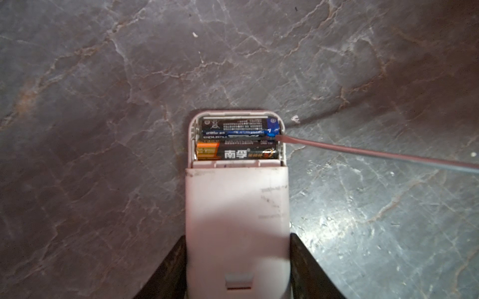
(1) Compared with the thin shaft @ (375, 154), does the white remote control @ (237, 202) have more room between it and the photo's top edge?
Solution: Yes.
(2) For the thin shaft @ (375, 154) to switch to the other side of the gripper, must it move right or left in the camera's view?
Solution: Left.
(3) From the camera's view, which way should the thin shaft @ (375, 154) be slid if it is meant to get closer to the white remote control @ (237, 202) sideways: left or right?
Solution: Left.
